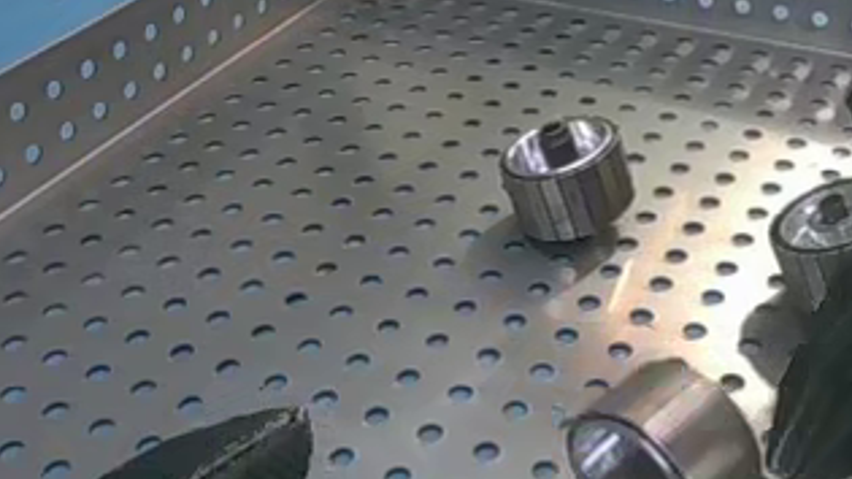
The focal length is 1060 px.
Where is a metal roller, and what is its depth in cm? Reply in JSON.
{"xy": [566, 169], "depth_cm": 28.9}
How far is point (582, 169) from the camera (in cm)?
28.8
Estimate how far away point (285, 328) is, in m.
0.280
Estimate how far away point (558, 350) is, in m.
0.271
